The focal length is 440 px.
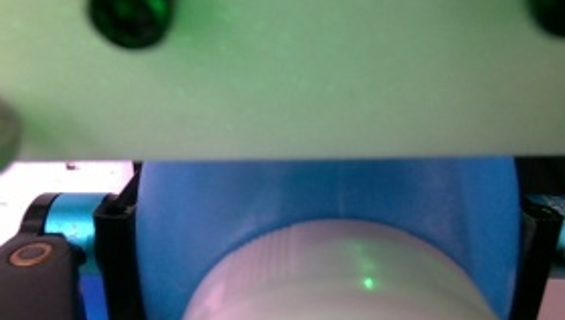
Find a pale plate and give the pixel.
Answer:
(274, 29)

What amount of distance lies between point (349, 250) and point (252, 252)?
1.5 centimetres

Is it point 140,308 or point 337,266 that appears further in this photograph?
point 140,308

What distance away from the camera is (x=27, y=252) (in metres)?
0.077

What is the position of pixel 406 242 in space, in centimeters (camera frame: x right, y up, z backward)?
(1.9, -1.3, -7.0)

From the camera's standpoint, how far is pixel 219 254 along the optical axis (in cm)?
7.5

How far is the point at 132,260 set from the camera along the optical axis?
3.63 inches

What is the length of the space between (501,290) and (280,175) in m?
0.047

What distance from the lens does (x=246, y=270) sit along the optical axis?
0.067 meters

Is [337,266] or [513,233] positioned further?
[513,233]

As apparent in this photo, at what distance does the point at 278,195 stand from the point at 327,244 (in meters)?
0.012

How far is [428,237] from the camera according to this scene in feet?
0.245

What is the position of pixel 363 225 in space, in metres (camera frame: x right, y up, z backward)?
(0.013, -0.011, -0.072)

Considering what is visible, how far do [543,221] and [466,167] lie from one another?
2.6 cm

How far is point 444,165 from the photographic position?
7.7 cm

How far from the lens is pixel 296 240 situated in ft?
0.228

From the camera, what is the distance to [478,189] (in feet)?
0.261
